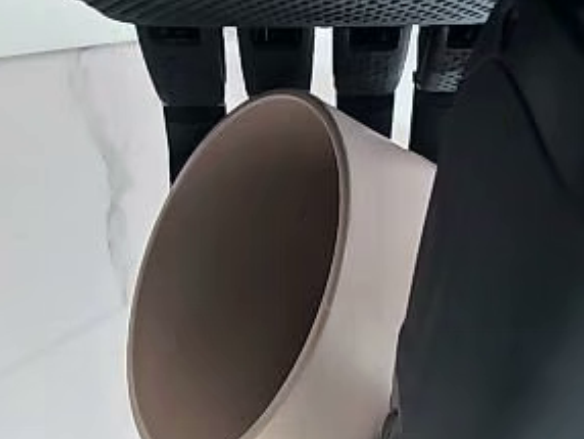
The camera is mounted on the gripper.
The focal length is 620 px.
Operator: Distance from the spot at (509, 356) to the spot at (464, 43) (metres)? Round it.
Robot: 0.08
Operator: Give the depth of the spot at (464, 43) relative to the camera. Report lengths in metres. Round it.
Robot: 0.13
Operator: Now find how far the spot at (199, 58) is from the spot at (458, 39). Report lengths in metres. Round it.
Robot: 0.06
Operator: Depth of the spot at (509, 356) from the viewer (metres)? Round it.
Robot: 0.07
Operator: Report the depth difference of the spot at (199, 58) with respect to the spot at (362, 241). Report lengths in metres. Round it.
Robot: 0.04
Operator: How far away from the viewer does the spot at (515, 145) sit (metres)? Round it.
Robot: 0.06
